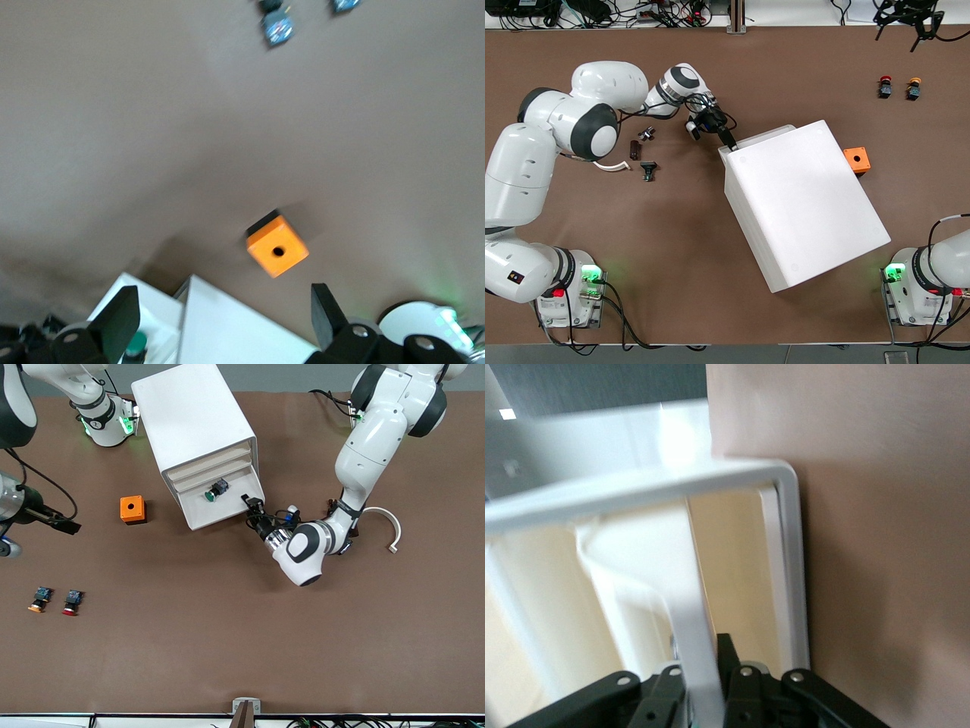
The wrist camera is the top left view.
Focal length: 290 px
**Depth reading at the white cabinet @ (226, 329)?
(A) 13.2 inches
(B) 19.5 inches**
(B) 19.5 inches

**camera to the brown table @ (151, 137) distance pls
(A) 9.8 inches
(B) 18.8 inches**
(B) 18.8 inches

**whats closer to the camera the orange box @ (276, 250) or the point at (73, 309)
(A) the point at (73, 309)
(B) the orange box @ (276, 250)**
(B) the orange box @ (276, 250)

**How far away from the viewer does the point at (172, 26) sit?
(A) 27.6 inches
(B) 16.7 inches**
(B) 16.7 inches

**What is the direct line distance between the brown table @ (151, 137) and the white cabinet @ (226, 329)?
(A) 13.6 inches
(B) 29.1 inches
(C) 6.4 inches**
(A) 13.6 inches

